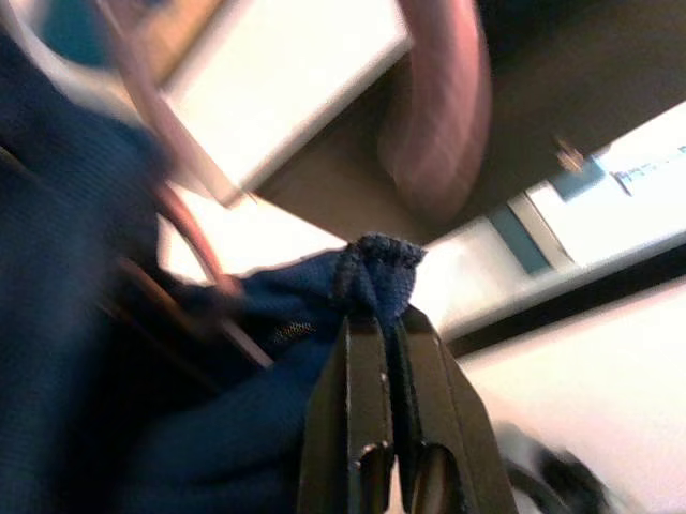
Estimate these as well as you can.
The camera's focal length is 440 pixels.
what's the real distance the spot at pixel x=476, y=455 to the spot at pixel x=384, y=380
Measure in centimeters.
Answer: Roughly 2 cm.
Which one's further back, the spot at pixel x=384, y=380 or the spot at pixel x=278, y=408?
Answer: That's the spot at pixel x=278, y=408.
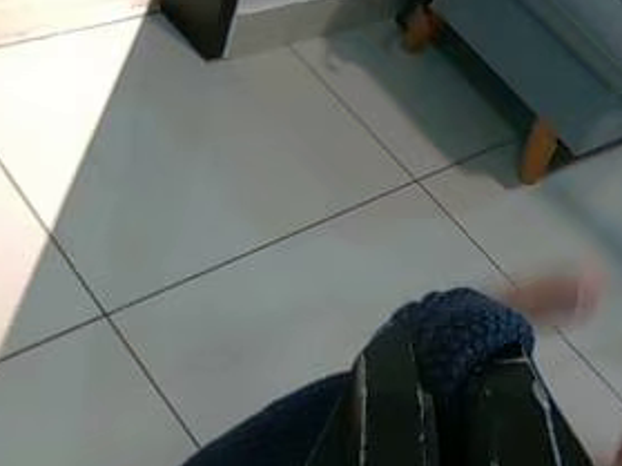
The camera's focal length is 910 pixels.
what's the real distance the spot at pixel x=117, y=21 to the spot at pixel x=400, y=143
Measure in centimeters.
Answer: Roughly 45 cm.
Which one's further back, the spot at pixel x=117, y=21 or the spot at pixel x=199, y=275?
Answer: That's the spot at pixel x=117, y=21.
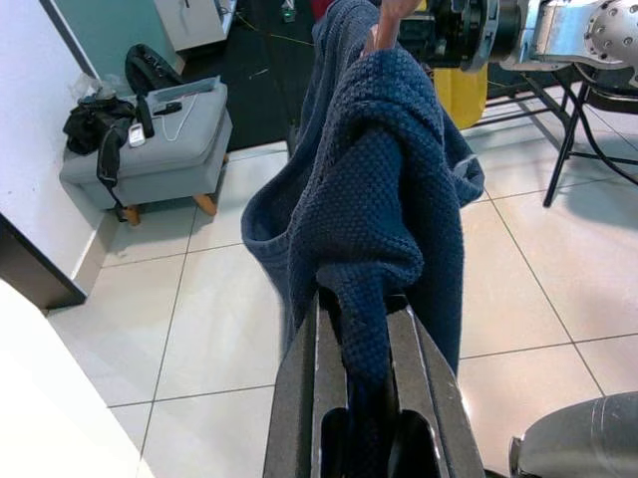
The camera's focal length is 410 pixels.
what's the real distance the spot at pixel x=122, y=128 to the knit fabric located at x=384, y=189
Measure in centimeters.
Answer: Roughly 141 cm.
Which one's further back, the knit fabric located at x=384, y=189 or the spot at pixel x=207, y=437?
Answer: That's the spot at pixel x=207, y=437.
